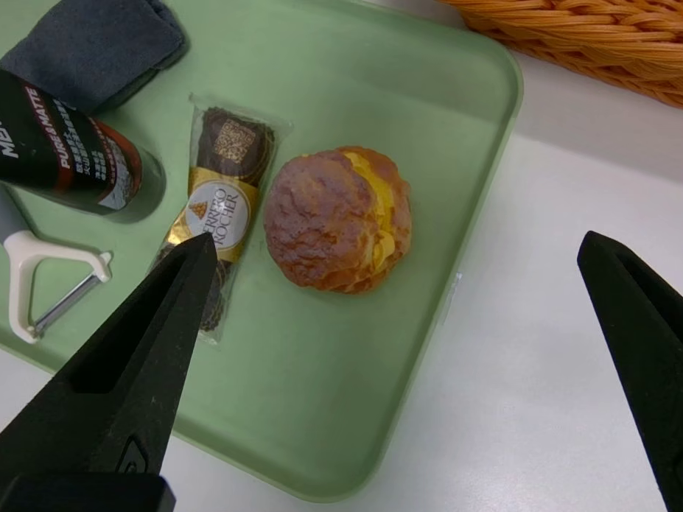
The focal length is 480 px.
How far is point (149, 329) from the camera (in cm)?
8.5
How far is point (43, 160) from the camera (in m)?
0.20
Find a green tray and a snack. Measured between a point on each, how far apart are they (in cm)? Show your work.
Green tray: at (384, 82), depth ≈ 28.1 cm
Snack: at (339, 222), depth ≈ 21.5 cm
Offset across the image ≈ 9.3 cm
Depth offset = 28.1 - 21.5 = 6.6 cm
Distance = sqrt(offset across the image^2 + depth offset^2) = sqrt(9.3^2 + 6.6^2) = 11.4 cm
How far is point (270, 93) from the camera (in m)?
0.29
